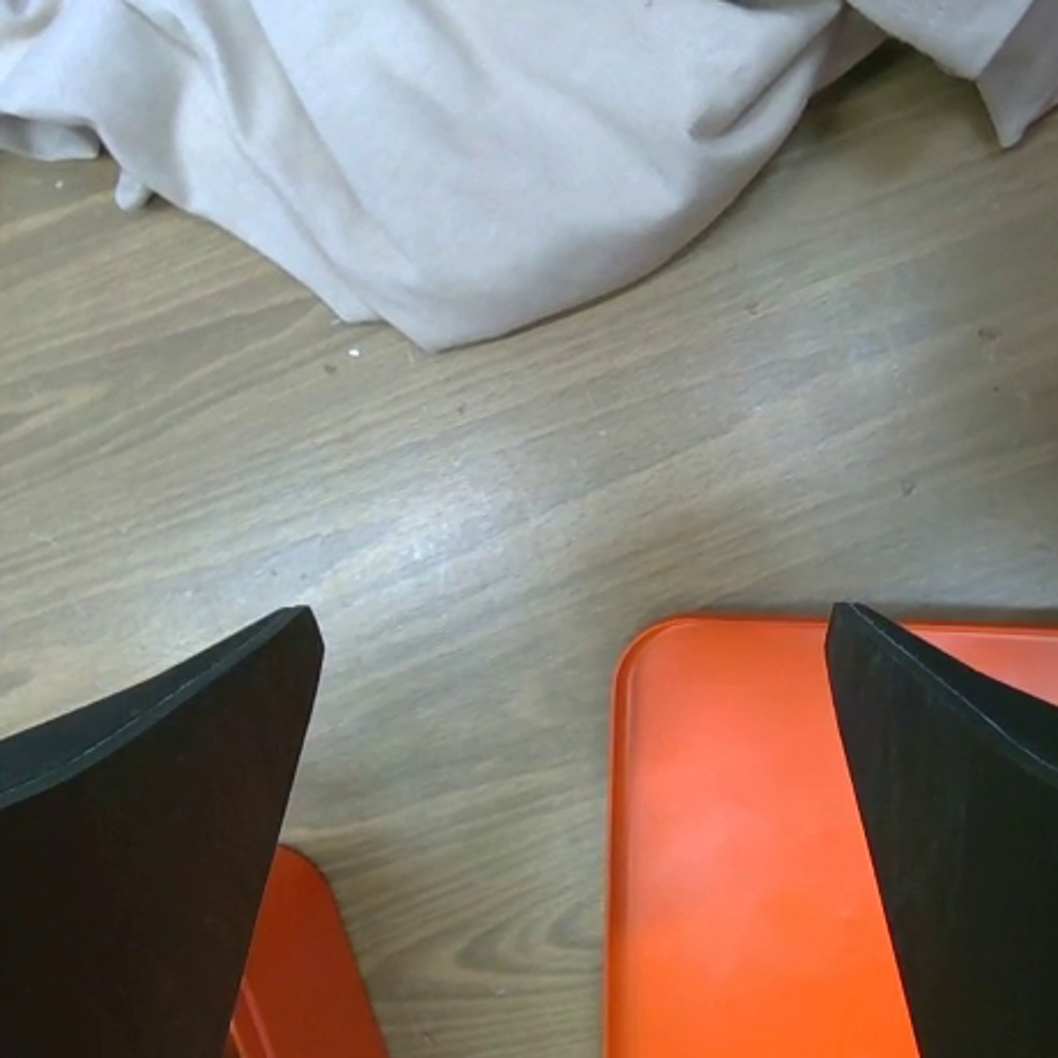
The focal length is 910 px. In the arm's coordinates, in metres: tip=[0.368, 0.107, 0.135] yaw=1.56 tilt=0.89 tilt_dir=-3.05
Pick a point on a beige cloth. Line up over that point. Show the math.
Beige cloth: at (468, 143)
Going straight down, the gripper lands at: (640, 583)
Error right in the picture ≈ -0.039 m
Error up in the picture ≈ 0.117 m
Picture right, in the arm's axes = (cos(yaw), sin(yaw)) = (cos(1.56), sin(1.56)) = (0.011, 1.000)
Picture up, in the arm's axes = (-sin(yaw), cos(yaw)) = (-1.000, 0.011)
Move = error right · picture right + error up · picture up = -0.039 · (0.011, 1.000) + 0.117 · (-1.000, 0.011) = (-0.117, -0.038) m
Target = tip + move = (0.368, 0.107) + (-0.117, -0.038) = (0.251, 0.069) m
Distance to move = √((-0.117)² + (-0.038)²) = 0.123 m
Lined up before moving (within 0.02 m)? 0.123 ≥ 0.02, so no
